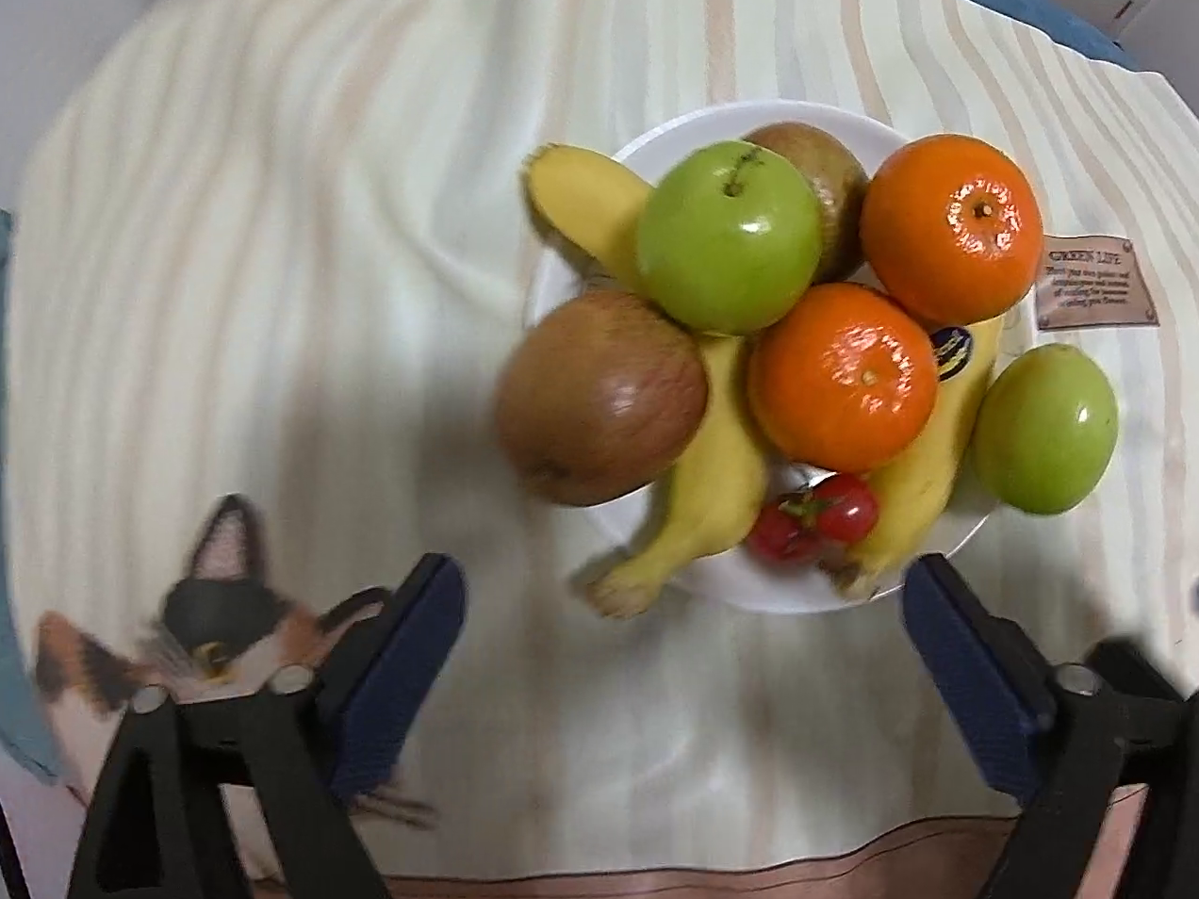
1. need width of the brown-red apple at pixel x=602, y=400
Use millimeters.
about 58 millimeters
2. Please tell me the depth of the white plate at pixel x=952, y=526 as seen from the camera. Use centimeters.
about 21.1 centimeters
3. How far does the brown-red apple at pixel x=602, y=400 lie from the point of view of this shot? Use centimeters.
about 16.0 centimeters
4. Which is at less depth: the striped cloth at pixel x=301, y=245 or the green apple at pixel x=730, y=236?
the green apple
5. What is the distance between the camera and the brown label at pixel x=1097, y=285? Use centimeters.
about 22.2 centimeters
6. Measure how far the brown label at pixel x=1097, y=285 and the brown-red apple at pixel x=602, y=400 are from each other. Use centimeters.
about 23.6 centimeters
